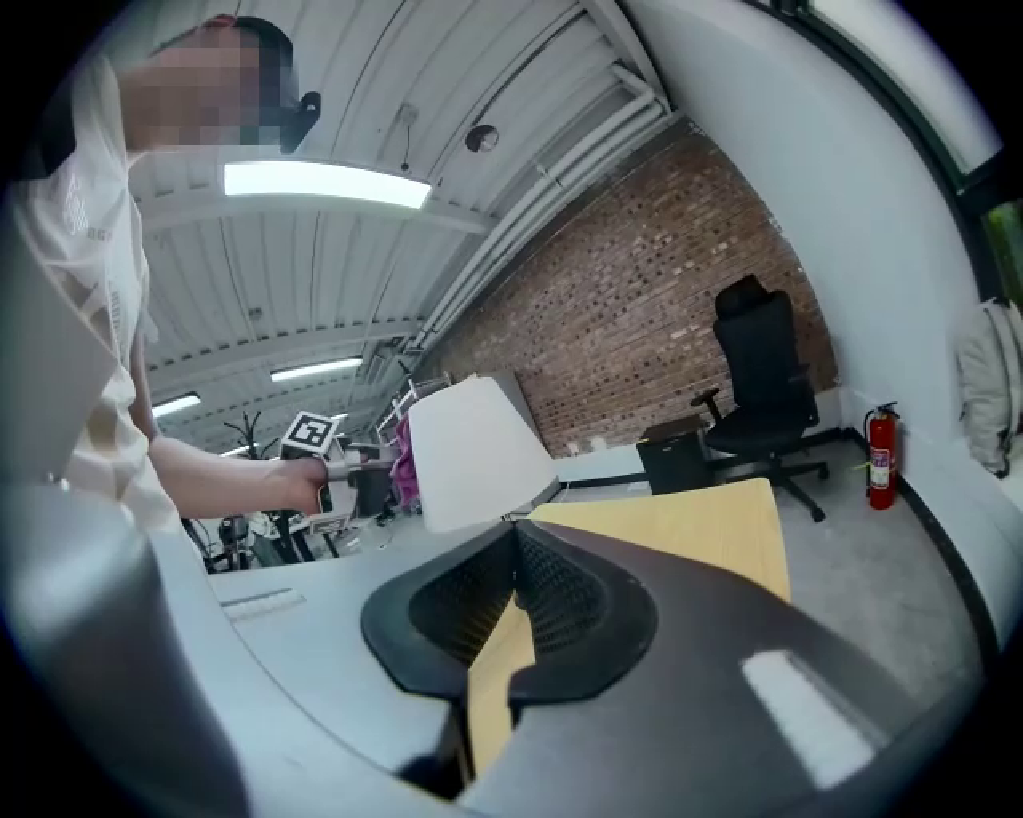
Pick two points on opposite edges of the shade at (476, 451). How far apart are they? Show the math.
Real span ≈ 16.3 cm
Opposite edges: (417, 476), (529, 429)
Span in pixels = √((529 - 417)² + (476 - 429)²) = 121 px
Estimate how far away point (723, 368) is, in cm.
137.8
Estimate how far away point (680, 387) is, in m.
1.619
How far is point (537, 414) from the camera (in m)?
2.633
